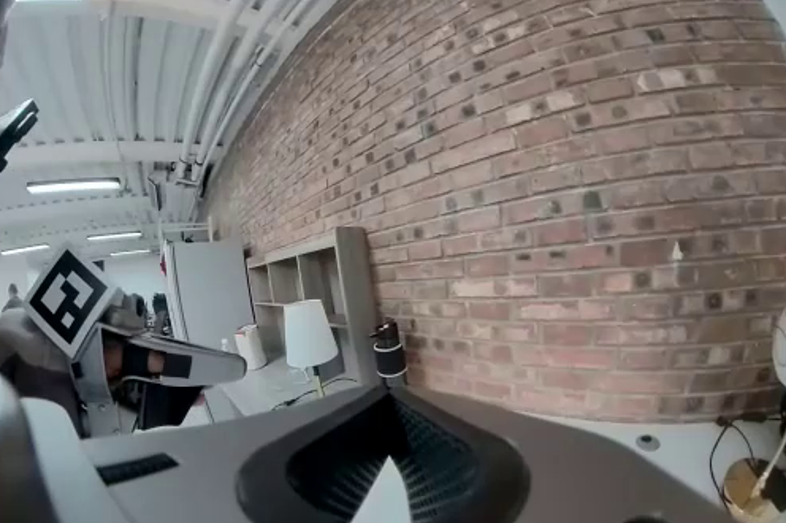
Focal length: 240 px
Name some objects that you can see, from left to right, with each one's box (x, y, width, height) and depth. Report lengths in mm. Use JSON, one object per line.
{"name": "white cabinet", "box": [163, 239, 91, 111], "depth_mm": 1386}
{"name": "white paper towel roll", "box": [235, 325, 31, 46], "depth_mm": 1093}
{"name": "gray cube shelf", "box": [247, 227, 133, 158], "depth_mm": 966}
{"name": "white table lamp", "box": [284, 300, 55, 96], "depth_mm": 650}

